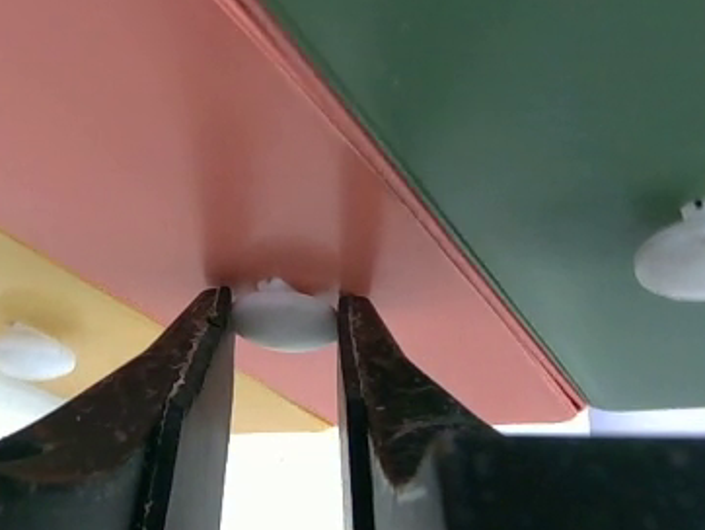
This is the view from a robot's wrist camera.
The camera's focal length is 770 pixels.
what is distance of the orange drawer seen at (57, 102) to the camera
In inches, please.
Somewhere near 4.0 inches.

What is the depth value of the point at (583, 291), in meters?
Its depth is about 0.139 meters.

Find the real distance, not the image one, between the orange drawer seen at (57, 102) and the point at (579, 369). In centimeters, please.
Somewhere around 12.5 centimeters.

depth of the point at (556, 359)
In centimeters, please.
It's 17.1 centimeters away.

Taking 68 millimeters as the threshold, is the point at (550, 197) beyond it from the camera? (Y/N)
Y

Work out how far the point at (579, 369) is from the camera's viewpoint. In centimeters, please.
It's 17.4 centimeters away.

